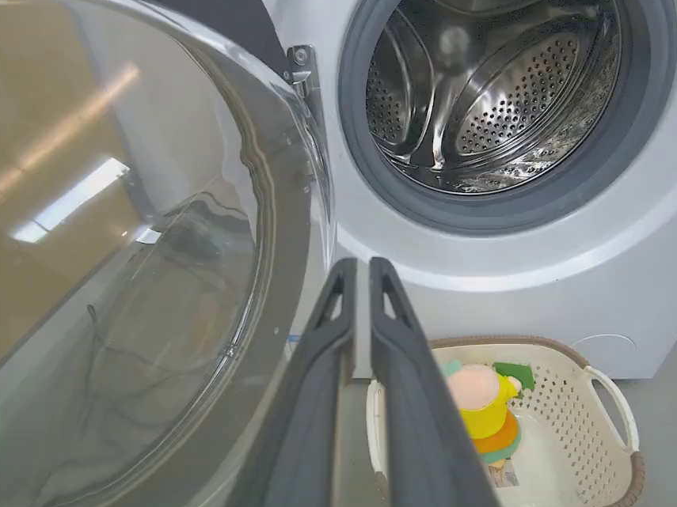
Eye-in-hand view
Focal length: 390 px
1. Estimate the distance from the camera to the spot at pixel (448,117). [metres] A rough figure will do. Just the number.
0.76
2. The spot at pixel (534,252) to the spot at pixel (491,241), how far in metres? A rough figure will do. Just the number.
0.06
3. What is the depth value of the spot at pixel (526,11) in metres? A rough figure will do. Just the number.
0.61
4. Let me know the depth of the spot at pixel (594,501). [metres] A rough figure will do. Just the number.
0.43
